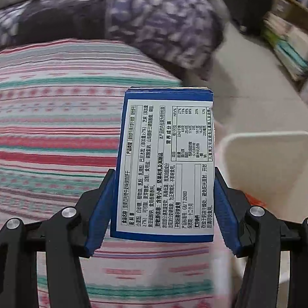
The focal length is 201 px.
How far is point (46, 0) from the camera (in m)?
0.410
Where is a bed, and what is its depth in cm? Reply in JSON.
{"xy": [21, 136], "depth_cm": 25.3}
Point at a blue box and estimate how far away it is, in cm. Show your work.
Position in the image: (166, 166)
Opposite edges: (117, 164), (214, 165)
Size in the image = sqrt((214 - 117)**2 + (165 - 164)**2) = 97 px
Physical size ~ 5.5 cm
Distance from the camera = focal length * physical size / size in the image = 201 * 5.5 / 97 = 11.4 cm
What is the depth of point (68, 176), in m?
0.227
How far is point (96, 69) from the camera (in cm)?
35.4
